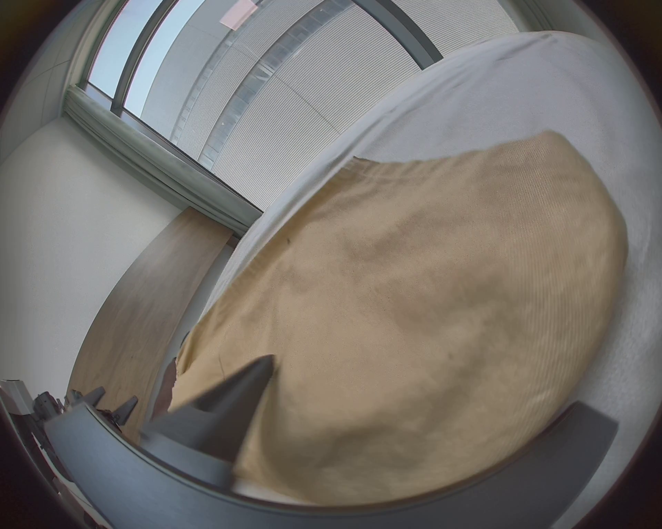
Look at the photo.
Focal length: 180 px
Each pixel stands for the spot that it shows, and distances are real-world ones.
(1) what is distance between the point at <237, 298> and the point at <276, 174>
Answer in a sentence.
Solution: The distance from the point at <237, 298> to the point at <276, 174> is 103.3 cm.
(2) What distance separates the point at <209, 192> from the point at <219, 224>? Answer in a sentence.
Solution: The 3D distance between the point at <209, 192> and the point at <219, 224> comes to 25.7 cm.
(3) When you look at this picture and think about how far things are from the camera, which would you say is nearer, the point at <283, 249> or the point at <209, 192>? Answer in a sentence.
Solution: For the point at <283, 249> versus the point at <209, 192>, closer to the camera is the point at <283, 249>.
